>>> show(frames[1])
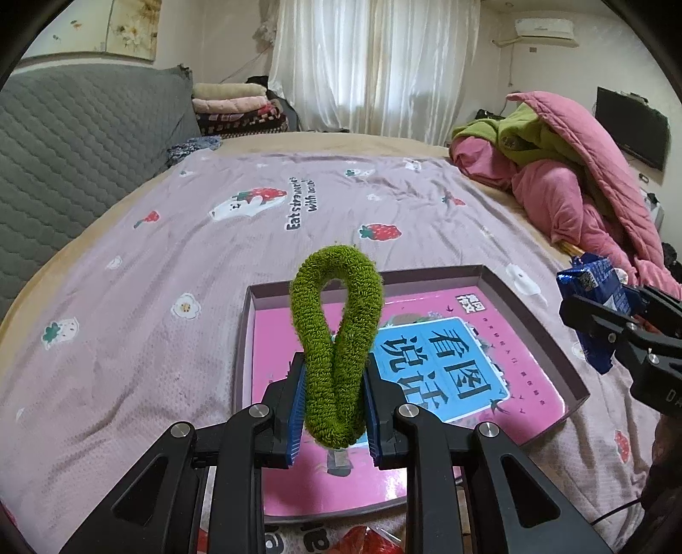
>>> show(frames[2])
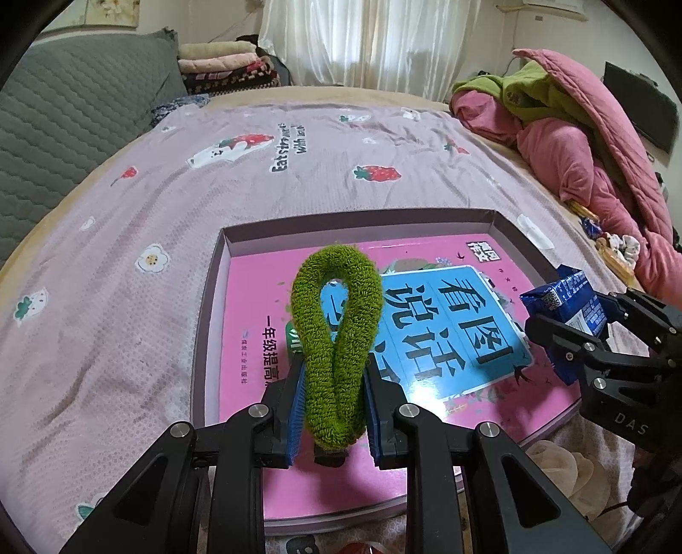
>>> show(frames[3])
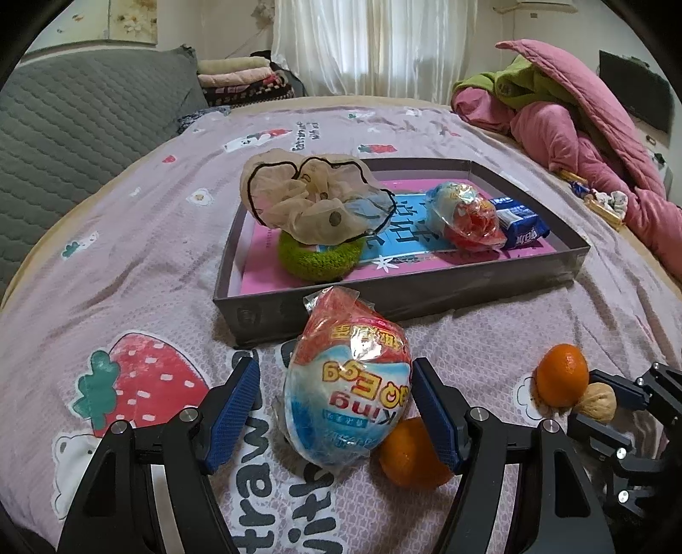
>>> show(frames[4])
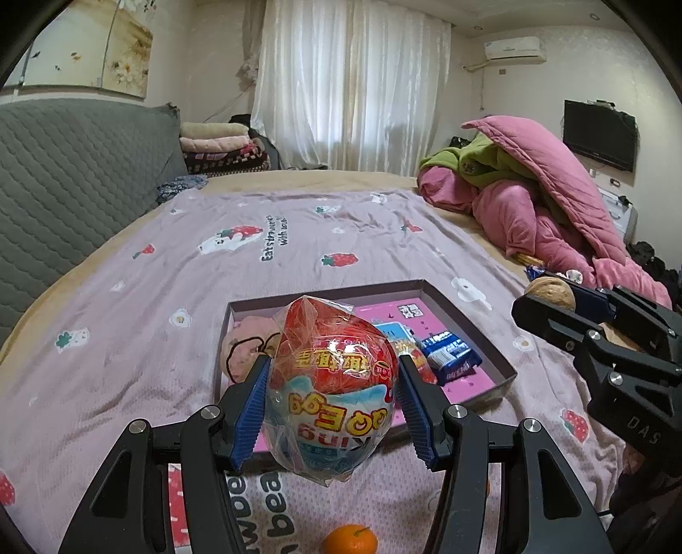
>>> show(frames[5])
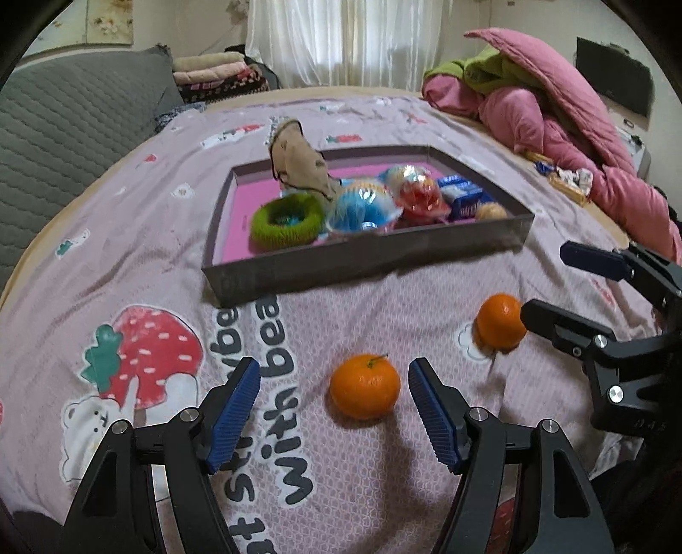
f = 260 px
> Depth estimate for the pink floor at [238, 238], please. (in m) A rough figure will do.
about 0.23 m
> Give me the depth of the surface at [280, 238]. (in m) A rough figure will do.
about 0.20 m
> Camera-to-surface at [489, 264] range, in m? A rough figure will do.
about 0.20 m
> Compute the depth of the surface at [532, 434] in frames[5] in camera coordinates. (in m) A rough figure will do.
about 0.06 m
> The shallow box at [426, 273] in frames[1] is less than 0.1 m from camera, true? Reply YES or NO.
NO
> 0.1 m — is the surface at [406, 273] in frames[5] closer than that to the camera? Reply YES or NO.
NO
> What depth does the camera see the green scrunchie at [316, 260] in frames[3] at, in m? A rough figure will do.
about 0.16 m
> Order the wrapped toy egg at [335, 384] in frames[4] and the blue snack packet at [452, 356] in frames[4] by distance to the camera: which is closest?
the wrapped toy egg
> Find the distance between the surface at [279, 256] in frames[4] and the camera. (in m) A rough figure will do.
about 0.52 m
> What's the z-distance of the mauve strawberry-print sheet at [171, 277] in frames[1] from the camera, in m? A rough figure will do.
about 0.30 m
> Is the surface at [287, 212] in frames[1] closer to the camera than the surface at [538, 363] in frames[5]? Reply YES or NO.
NO
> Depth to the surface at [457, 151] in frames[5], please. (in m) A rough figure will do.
about 0.42 m
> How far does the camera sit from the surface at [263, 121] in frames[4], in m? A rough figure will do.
about 2.14 m
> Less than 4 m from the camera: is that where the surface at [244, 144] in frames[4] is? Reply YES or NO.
YES
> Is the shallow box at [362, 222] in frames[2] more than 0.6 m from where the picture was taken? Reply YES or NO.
NO
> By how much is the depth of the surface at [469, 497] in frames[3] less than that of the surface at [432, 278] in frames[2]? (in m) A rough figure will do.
0.18 m
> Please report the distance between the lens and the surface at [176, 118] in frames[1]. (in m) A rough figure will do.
about 0.96 m
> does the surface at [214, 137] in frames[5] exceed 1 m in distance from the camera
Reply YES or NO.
NO
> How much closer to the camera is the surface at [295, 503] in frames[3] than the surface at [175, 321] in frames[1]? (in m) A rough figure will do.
0.16 m
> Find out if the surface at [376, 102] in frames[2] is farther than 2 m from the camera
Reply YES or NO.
NO
